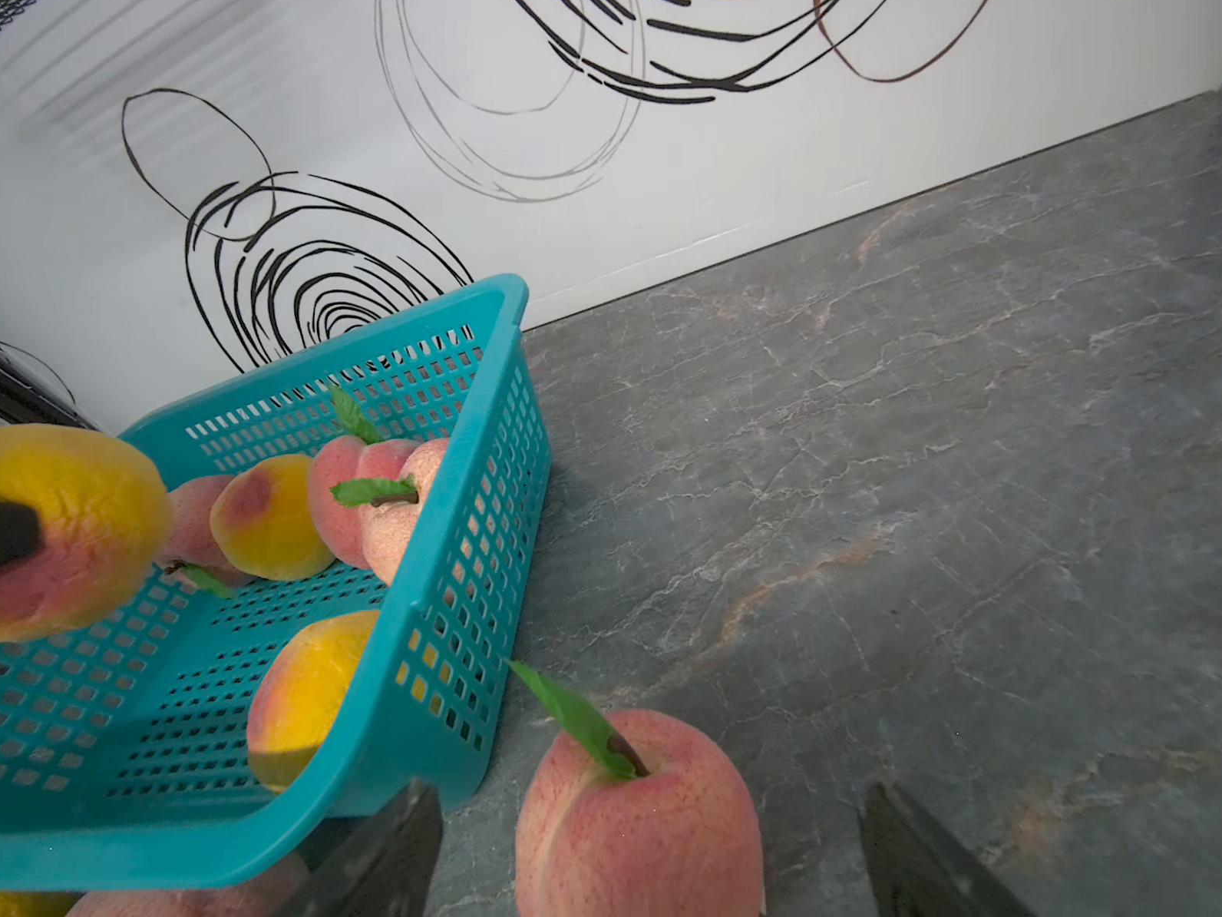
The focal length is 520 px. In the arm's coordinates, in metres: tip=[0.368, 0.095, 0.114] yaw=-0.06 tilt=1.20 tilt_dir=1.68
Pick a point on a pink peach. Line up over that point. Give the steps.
Pink peach: at (638, 818)
Spot straight below the gripper: (758, 811)
Offset right in the picture ≈ -0.025 m
Offset up in the picture ≈ -0.004 m
Picture right, in the arm's axes = (cos(yaw), sin(yaw)) = (cos(-0.06), sin(-0.06)) = (0.998, -0.060)
Picture up, in the arm's axes = (-sin(yaw), cos(yaw)) = (0.060, 0.998)
Move = offset right × picture right + offset up × picture up = -0.025 × (0.998, -0.060) + (-0.004) × (0.060, 0.998) = (-0.025, -0.002) m
Goal = tip + move = (0.368, 0.095) + (-0.025, -0.002) = (0.343, 0.093) m
Distance to move = √((-0.025)² + (-0.002)²) = 0.025 m
Lined up before the move (within 0.02 m)? 0.025 ≥ 0.02, so no
